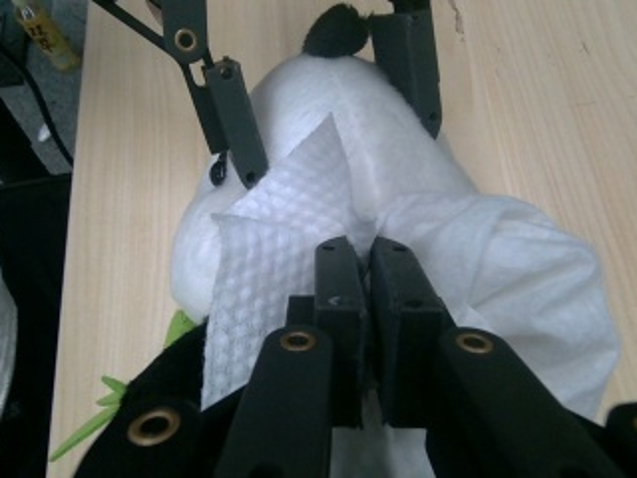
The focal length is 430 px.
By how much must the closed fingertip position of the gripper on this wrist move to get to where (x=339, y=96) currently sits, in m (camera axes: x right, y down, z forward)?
(-0.001, -0.055, 0.036)

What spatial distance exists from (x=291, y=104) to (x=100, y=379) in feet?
0.57

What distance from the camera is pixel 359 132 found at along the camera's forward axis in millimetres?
143

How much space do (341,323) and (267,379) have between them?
0.02 m

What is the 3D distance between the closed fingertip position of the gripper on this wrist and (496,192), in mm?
178

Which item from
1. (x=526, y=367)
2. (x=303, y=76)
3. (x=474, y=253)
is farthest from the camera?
(x=303, y=76)

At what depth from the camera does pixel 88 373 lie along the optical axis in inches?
8.88

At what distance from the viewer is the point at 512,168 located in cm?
26.3

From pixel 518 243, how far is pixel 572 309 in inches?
0.78

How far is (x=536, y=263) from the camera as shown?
0.358ft

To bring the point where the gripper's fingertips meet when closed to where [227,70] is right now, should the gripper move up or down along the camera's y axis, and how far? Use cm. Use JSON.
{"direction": "up", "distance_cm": 5.4}

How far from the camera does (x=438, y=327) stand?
7.3 cm

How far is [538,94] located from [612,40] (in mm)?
73

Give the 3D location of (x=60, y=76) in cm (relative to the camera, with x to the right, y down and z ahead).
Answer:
(-67.4, -42.5, 112.0)

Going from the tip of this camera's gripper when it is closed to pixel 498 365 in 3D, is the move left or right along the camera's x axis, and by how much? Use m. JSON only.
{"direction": "right", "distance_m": 0.018}

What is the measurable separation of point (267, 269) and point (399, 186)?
46 mm

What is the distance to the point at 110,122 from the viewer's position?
279 mm

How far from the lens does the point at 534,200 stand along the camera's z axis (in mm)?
255

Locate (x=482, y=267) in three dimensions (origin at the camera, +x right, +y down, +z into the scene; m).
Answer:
(0.042, 0.007, 0.110)

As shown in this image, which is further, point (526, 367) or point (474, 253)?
point (474, 253)

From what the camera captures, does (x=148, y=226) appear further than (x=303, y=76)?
Yes

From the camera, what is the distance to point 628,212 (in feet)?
0.83

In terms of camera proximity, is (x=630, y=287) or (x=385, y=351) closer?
(x=385, y=351)

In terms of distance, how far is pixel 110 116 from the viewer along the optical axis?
11.06 inches

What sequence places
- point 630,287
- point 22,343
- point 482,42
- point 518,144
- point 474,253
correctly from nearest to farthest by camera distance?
point 474,253 < point 630,287 < point 518,144 < point 482,42 < point 22,343

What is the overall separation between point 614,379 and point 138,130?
1.008ft

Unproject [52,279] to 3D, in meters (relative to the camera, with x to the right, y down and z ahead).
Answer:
(-0.214, 0.033, 0.345)
